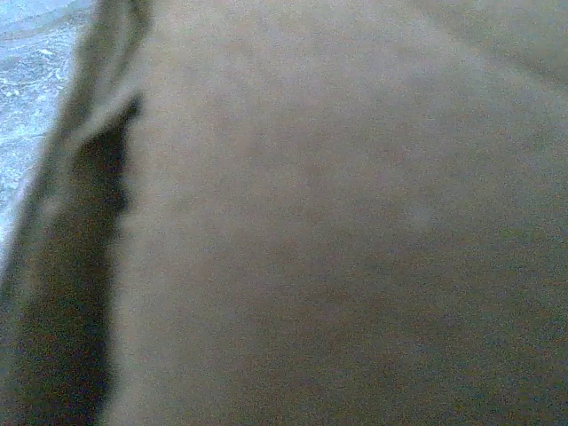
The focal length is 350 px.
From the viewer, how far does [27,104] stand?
0.26 meters

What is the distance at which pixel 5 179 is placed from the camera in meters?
0.25

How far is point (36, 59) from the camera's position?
0.27 m

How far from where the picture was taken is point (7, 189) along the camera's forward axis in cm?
25.1

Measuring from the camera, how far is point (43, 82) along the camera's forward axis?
26.4 cm

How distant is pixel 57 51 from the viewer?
267mm

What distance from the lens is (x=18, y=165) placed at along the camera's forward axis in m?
0.25

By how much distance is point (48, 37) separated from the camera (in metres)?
0.27
